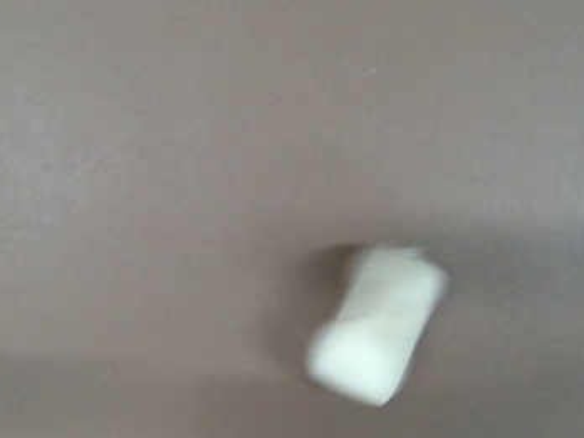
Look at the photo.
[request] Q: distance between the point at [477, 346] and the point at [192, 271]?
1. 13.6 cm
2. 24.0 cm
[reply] 1
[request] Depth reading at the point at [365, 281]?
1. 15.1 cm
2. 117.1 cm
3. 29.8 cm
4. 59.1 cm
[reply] 3
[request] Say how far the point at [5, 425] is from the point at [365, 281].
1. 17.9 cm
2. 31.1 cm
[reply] 1
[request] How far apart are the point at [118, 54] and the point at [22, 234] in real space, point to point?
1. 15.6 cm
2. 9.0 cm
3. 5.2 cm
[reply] 2
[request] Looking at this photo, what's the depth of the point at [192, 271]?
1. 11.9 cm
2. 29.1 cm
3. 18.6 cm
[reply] 2
